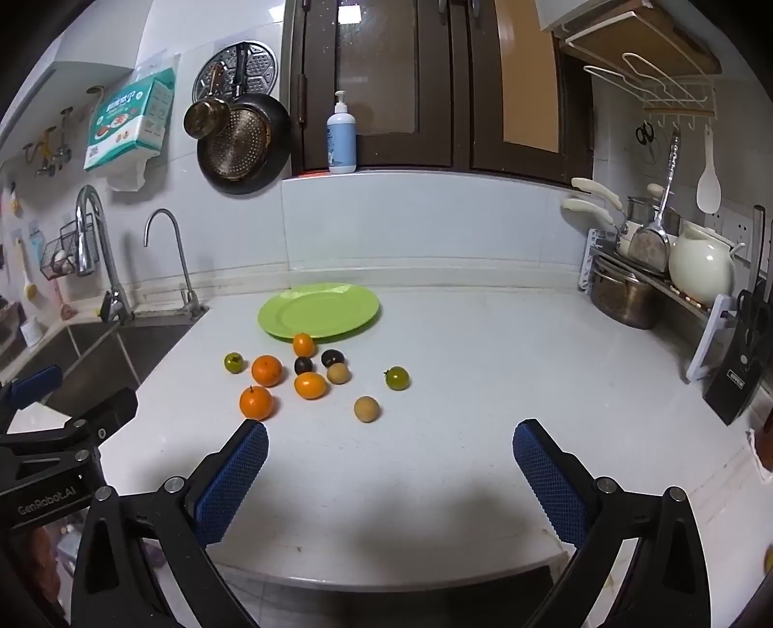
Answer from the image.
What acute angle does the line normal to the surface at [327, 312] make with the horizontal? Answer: Approx. 89 deg
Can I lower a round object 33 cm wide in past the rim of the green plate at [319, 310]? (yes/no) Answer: No
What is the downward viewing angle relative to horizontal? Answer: Approx. 27 deg
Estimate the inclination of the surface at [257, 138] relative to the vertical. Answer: Approx. 3 deg
